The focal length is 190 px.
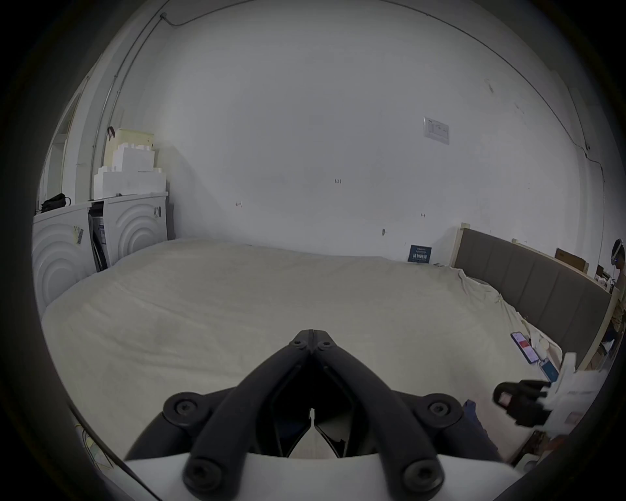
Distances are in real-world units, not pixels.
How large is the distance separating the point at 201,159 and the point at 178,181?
0.925 feet

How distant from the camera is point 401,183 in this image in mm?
1053

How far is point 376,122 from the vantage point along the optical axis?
954 mm

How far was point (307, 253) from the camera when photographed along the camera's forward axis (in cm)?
109.7

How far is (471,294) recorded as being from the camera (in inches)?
26.07

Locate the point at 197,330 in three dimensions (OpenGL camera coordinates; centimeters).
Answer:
(-29.4, -20.2, -38.1)

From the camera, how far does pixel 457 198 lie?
1034mm

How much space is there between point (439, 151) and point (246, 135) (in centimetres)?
131.6

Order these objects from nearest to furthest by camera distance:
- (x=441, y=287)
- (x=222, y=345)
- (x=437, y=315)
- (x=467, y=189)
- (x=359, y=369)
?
(x=359, y=369), (x=222, y=345), (x=437, y=315), (x=441, y=287), (x=467, y=189)

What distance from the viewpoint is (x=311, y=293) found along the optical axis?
63.9 cm

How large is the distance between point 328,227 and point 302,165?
425 mm

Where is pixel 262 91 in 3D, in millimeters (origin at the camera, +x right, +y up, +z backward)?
(-348, 1099, -925)

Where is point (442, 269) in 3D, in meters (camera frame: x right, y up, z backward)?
(0.837, -0.117, -1.007)

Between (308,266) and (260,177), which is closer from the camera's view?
(308,266)

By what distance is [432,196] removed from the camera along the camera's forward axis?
41.47 inches

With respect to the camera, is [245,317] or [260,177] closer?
[245,317]

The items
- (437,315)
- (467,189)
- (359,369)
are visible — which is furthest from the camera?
(467,189)

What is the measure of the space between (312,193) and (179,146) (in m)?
1.15

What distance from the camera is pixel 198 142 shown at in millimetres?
1047

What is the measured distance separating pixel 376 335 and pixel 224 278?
566 mm

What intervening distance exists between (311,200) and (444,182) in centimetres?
94.0

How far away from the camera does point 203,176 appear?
3.674 feet

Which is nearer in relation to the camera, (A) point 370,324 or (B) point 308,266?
(A) point 370,324
